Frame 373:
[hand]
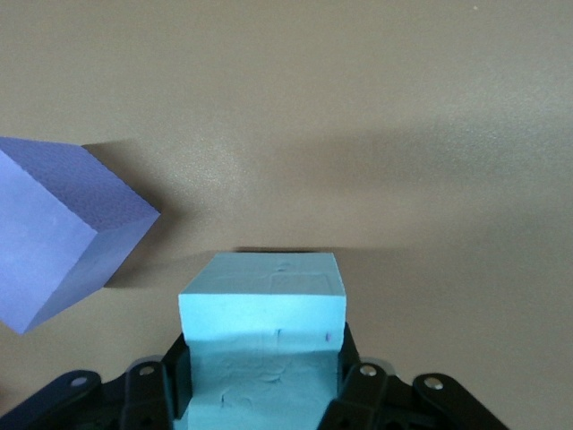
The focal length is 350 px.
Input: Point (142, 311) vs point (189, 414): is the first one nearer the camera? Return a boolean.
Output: false
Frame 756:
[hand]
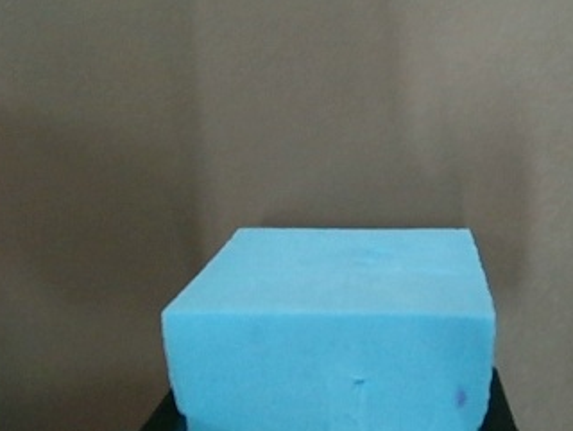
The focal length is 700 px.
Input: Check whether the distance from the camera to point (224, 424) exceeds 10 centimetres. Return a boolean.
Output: true
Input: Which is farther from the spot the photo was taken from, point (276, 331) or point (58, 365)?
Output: point (58, 365)
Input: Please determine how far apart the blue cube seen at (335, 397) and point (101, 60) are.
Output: 11 centimetres
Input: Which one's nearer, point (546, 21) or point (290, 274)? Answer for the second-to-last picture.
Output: point (290, 274)
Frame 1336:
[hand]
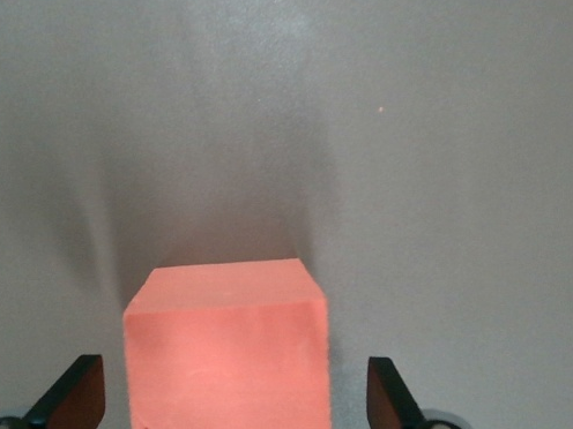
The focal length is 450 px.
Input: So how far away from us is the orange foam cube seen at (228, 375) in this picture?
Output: 13 centimetres
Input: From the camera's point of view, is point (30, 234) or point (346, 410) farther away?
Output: point (346, 410)
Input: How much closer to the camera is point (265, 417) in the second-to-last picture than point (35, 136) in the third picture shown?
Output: 4 centimetres
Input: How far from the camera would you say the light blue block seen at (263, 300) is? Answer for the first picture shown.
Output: 12 centimetres
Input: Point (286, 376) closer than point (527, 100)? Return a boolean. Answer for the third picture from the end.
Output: true
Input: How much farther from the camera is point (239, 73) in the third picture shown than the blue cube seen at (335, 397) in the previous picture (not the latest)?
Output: 5 centimetres
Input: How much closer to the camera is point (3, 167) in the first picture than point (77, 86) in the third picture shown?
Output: 3 centimetres
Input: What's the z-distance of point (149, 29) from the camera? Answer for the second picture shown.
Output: 18 centimetres
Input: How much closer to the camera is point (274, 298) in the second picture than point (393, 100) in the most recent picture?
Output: 5 centimetres
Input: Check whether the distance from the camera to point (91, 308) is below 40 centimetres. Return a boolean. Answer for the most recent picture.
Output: true
